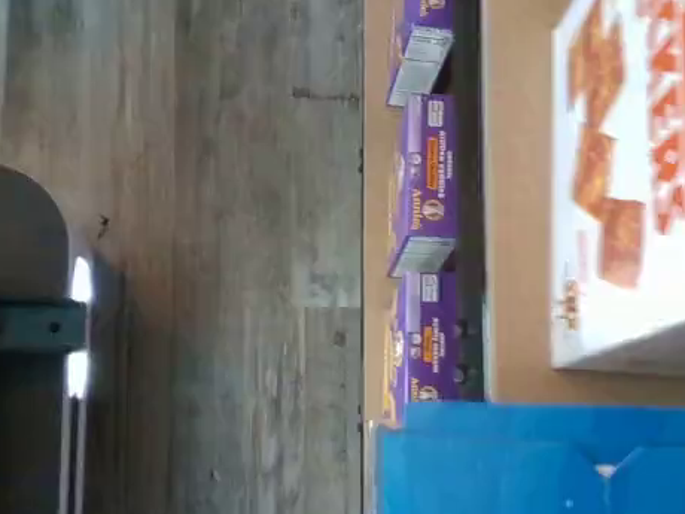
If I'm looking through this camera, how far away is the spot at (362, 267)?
It's roughly 1051 millimeters from the lens.

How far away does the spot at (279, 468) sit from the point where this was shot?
Depth: 1031 millimeters.

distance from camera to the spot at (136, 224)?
Roughly 1086 millimeters from the viewpoint.

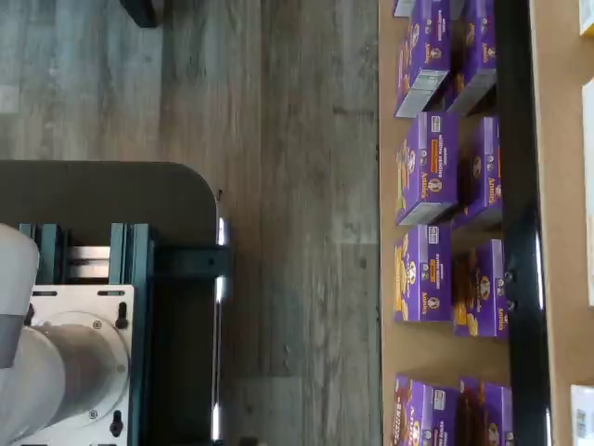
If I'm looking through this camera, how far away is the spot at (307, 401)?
It's roughly 1020 millimeters from the lens.

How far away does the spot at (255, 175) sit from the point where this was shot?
Depth: 1091 millimeters.

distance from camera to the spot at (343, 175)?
Roughly 1095 millimeters from the viewpoint.

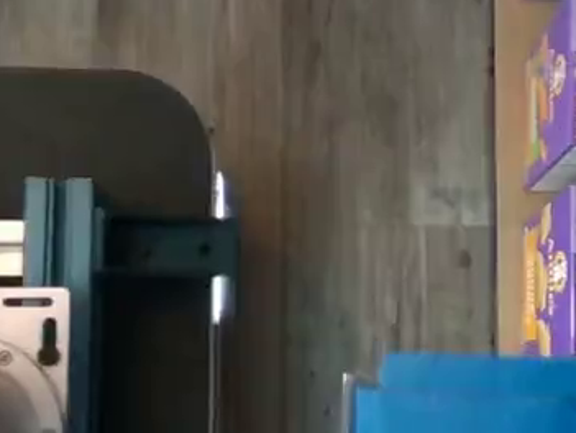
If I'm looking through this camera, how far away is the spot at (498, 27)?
It's roughly 1025 millimeters from the lens.

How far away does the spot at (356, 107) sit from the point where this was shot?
Depth: 1082 millimeters.

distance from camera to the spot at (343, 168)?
Roughly 1071 millimeters from the viewpoint.

